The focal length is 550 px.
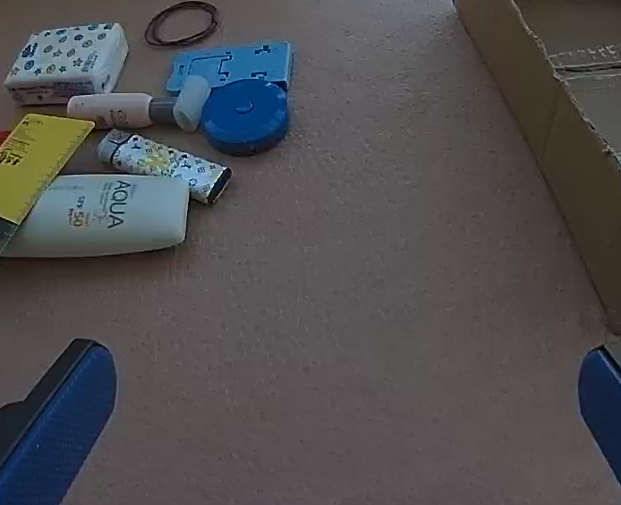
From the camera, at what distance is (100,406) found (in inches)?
4.14

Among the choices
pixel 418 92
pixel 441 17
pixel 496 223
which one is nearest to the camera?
pixel 496 223

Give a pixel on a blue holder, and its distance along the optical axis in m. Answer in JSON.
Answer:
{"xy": [234, 70], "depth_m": 0.323}

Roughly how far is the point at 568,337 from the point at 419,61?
191 mm

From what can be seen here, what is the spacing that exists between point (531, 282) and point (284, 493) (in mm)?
147

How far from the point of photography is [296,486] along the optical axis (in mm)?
212

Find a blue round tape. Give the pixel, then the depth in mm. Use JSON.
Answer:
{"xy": [244, 116], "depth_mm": 293}

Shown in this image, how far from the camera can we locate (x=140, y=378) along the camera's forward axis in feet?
0.786

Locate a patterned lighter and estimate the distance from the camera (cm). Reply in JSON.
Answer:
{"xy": [162, 165], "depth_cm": 28.6}

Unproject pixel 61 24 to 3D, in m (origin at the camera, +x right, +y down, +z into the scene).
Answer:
(-0.201, -0.174, 0.380)

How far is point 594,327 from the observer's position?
0.232 meters

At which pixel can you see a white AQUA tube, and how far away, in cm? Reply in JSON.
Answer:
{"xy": [109, 218], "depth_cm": 25.6}

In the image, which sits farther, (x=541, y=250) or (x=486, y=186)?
(x=486, y=186)

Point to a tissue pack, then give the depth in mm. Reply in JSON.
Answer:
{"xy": [70, 63], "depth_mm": 311}

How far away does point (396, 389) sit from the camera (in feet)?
0.752

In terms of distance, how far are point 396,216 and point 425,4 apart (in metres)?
0.179

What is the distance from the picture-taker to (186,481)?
0.216 m

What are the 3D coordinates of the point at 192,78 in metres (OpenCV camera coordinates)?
(-0.070, -0.100, 0.306)

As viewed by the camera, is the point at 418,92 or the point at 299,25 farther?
the point at 299,25

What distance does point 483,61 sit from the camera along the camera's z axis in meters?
0.321

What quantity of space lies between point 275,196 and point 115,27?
0.168 metres

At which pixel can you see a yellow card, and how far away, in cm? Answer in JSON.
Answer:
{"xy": [29, 175], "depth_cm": 26.6}

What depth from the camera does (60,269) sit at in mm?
270
